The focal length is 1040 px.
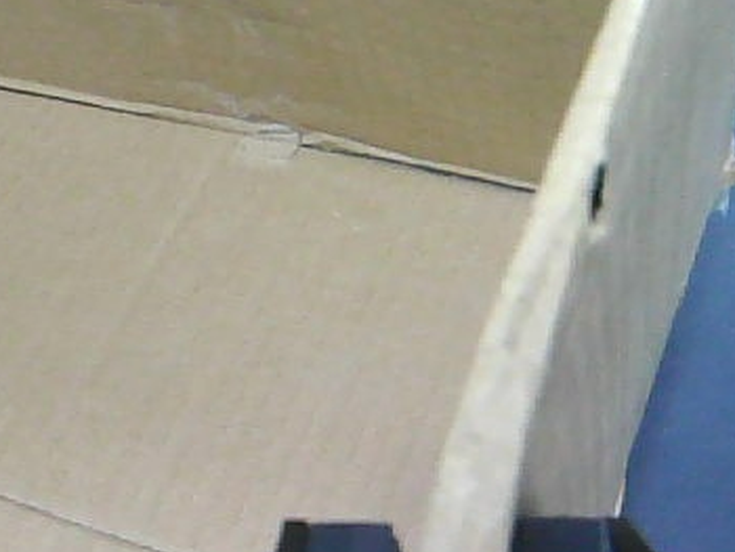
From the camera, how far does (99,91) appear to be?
1.302ft

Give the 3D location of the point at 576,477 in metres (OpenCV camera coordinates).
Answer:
(0.031, 0.030, 0.150)

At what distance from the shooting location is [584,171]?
109 mm

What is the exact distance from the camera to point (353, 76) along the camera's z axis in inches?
12.91

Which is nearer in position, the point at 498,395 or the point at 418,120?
the point at 498,395

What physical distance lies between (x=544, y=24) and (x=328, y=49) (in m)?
0.074

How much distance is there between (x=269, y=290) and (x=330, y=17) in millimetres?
88

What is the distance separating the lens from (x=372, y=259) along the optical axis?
33.6 cm

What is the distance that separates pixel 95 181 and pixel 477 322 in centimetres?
15.0

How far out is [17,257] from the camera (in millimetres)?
368

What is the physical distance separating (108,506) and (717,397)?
10.26 inches

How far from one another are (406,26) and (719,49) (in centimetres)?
11.6

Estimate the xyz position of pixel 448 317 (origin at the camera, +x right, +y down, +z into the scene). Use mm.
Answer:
(25, 13, 323)

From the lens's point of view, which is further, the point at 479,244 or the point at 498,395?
the point at 479,244

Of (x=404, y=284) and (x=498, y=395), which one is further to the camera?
(x=404, y=284)

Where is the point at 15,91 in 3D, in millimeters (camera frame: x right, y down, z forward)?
(-137, -72, 424)

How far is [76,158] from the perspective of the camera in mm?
389

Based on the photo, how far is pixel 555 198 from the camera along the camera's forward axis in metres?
0.109

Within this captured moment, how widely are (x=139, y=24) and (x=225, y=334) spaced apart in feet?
0.352

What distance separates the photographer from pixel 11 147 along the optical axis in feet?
1.318

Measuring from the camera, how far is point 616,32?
0.116 m
